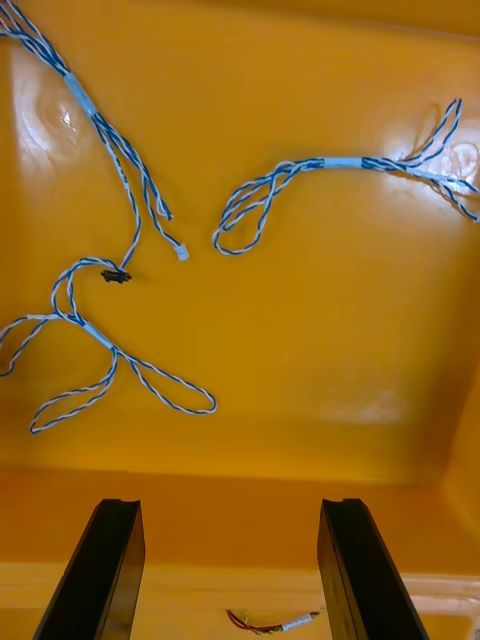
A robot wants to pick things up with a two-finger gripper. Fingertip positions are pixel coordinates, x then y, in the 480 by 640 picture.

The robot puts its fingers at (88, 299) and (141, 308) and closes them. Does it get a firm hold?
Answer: No

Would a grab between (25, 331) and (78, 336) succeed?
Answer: No

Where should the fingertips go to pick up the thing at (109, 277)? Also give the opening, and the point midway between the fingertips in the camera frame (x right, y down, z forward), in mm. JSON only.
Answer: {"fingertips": [[115, 301], [119, 249]], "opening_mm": 29, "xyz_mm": [-62, -24, 217]}

